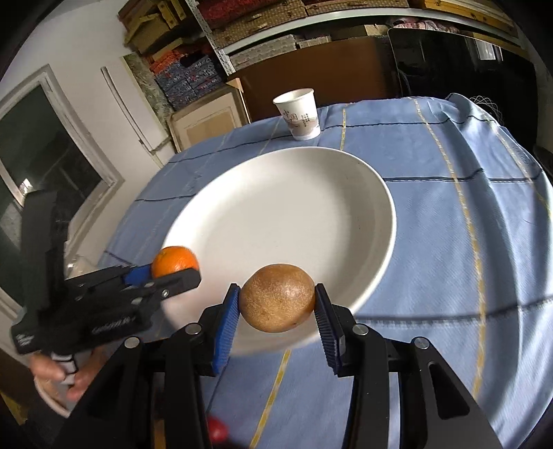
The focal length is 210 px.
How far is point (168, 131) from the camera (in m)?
1.332
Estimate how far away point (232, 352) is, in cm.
12.8
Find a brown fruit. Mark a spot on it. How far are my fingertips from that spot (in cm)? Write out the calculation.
Where the fingertips would meet: at (280, 294), depth ≈ 12.9 cm
Brown fruit: at (278, 298), depth ≈ 10.4 cm
Ahead = object depth - fingertip depth = 10.4 - 12.9 = -2.5 cm
Right of the fingertips ≈ -0.1 cm
Down from the fingertips ≈ -0.5 cm
Distance = sqrt(ahead^2 + right^2 + down^2) = sqrt((-2.5)^2 + (-0.1)^2 + (-0.5)^2) = 2.6 cm
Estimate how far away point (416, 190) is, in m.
0.199
